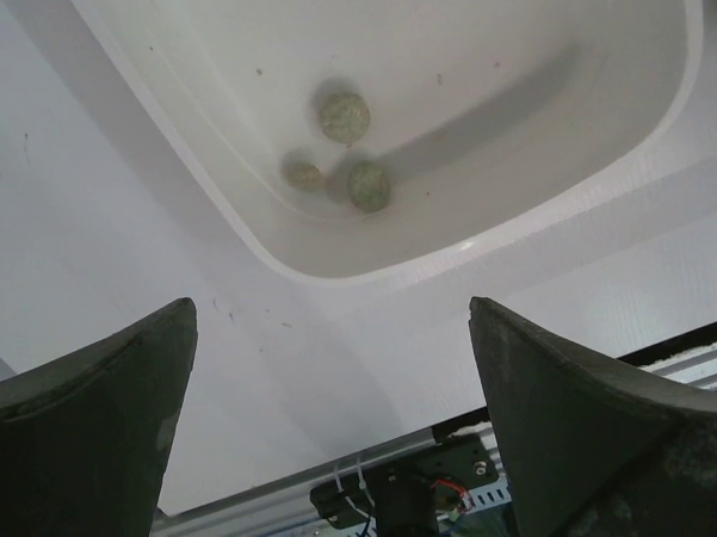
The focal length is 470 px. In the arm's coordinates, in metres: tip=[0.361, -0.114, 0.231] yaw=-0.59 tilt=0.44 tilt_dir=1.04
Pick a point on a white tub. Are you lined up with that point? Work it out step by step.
White tub: at (508, 80)
Where the gripper would land: (343, 154)
Offset right in the image ≈ 0.113 m
Offset up in the image ≈ 0.051 m
Image right, in the arm's axes = (cos(yaw), sin(yaw)) = (cos(-0.59), sin(-0.59)) = (0.831, -0.556)
Image up, in the arm's axes = (-sin(yaw), cos(yaw)) = (0.556, 0.831)
Move = offset right * image right + offset up * image up = 0.113 * (0.831, -0.556) + 0.051 * (0.556, 0.831) = (0.122, -0.020) m
New position = tip + move = (0.361, -0.114) + (0.122, -0.020) = (0.483, -0.134) m
Length of the move = sqrt(0.122^2 + (-0.020)^2) = 0.124 m
Lined up (within 0.02 m)? 0.124 >= 0.02, so no
